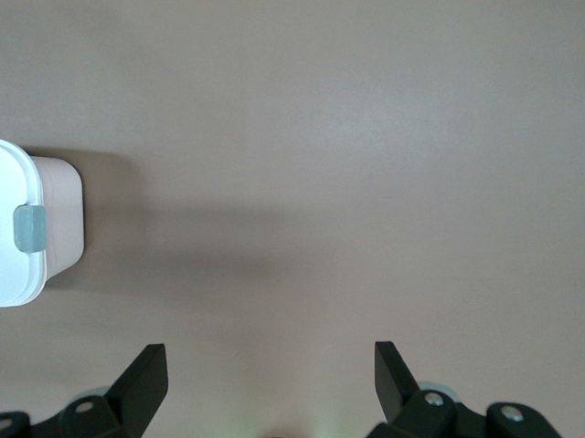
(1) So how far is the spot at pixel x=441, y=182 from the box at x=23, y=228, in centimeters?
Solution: approx 60 centimeters
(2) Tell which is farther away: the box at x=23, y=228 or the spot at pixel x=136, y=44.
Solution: The spot at pixel x=136, y=44 is the farther one.
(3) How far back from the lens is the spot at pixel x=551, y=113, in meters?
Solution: 0.56 meters.
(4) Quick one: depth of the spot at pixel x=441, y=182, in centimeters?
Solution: Close to 59 centimeters.
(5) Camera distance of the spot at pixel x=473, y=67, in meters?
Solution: It's about 0.56 meters away.
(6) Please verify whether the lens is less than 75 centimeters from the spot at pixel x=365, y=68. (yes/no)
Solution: yes
